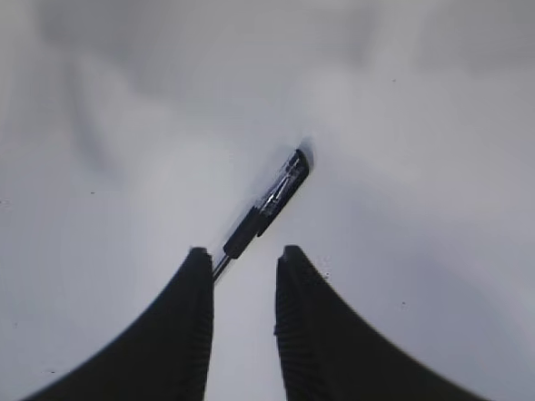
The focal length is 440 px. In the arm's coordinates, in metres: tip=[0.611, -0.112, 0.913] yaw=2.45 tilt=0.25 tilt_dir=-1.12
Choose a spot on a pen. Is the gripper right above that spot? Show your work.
Pen: pixel (262, 211)
Where the gripper would land: (288, 146)
Gap right in the picture ≈ -0.012 m
Gap up in the picture ≈ -0.033 m
Picture right, in the arm's axes = (cos(yaw), sin(yaw)) = (cos(2.45), sin(2.45)) = (-0.770, 0.638)
Picture up, in the arm's axes = (-sin(yaw), cos(yaw)) = (-0.638, -0.770)
Move = gap right × picture right + gap up × picture up = -0.012 × (-0.770, 0.638) + (-0.033) × (-0.638, -0.770) = (0.030, 0.018) m
New position = tip + move = (0.611, -0.112) + (0.030, 0.018) = (0.641, -0.094) m
Distance to move = √(0.030² + 0.018²) = 0.035 m
Lined up (within 0.02 m)? 0.035 ≥ 0.02, so no
